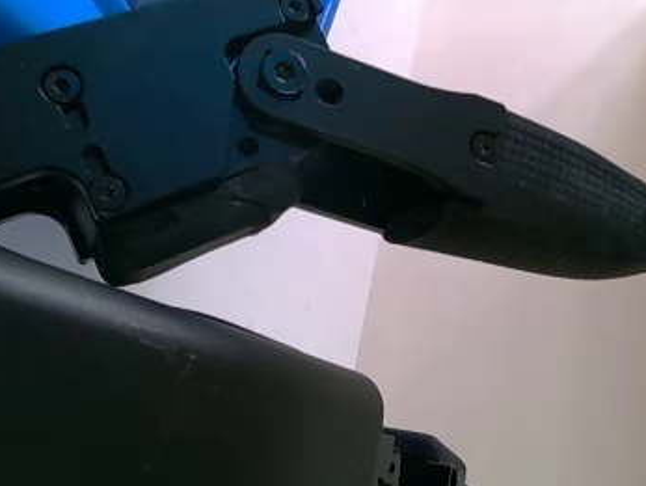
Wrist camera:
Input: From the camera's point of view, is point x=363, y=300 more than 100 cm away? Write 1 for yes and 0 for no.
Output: 0
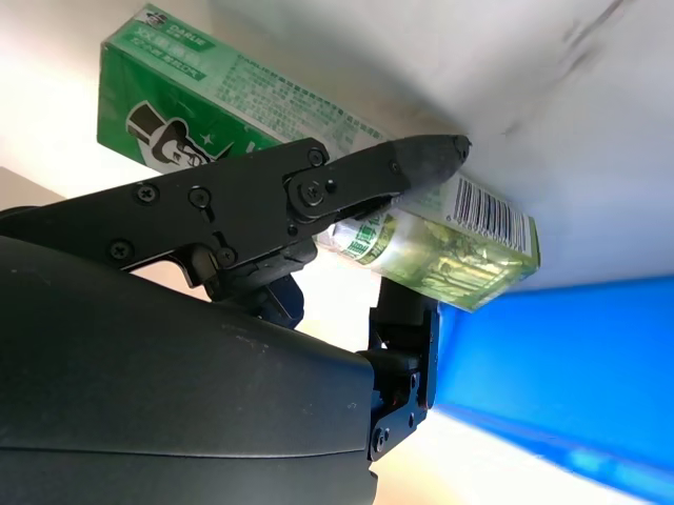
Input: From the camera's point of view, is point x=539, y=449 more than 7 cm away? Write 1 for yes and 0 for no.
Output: 1
